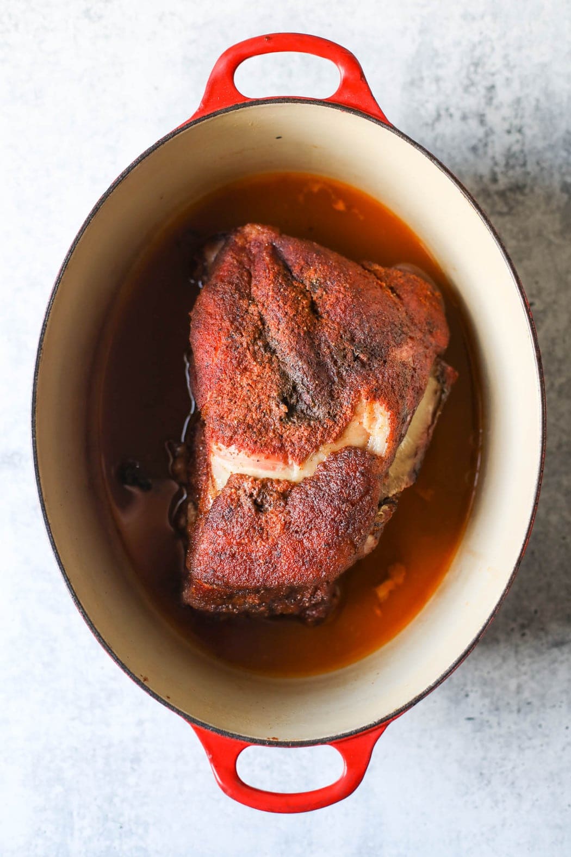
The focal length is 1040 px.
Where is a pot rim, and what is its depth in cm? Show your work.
Position in the image: (37, 378)
Edges: (289, 96), (289, 744)
Apparent size = 744 - 96 = 648 px
Real size ≈ 28.9 cm
Depth = focal length × real size / apparent size = 1040 × 28.9 / 648 = 46.4 cm
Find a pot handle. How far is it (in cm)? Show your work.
Position in the image: (289, 43)
Edges: (211, 72), (364, 75)
Apparent size = √((364 - 211)² + (75 - 72)²) = 153 px
Real size ≈ 6.8 cm
Depth = focal length × real size / apparent size = 1040 × 6.8 / 153 = 46.2 cm
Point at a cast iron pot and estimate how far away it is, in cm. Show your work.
Position in the image: (506, 417)
Edges: (290, 34), (290, 807)
Apparent size = 807 - 34 = 773 px
Real size ≈ 36.9 cm
Depth = focal length × real size / apparent size = 1040 × 36.9 / 773 = 49.6 cm
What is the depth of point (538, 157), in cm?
53.9
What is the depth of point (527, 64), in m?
0.54
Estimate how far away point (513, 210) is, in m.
0.54
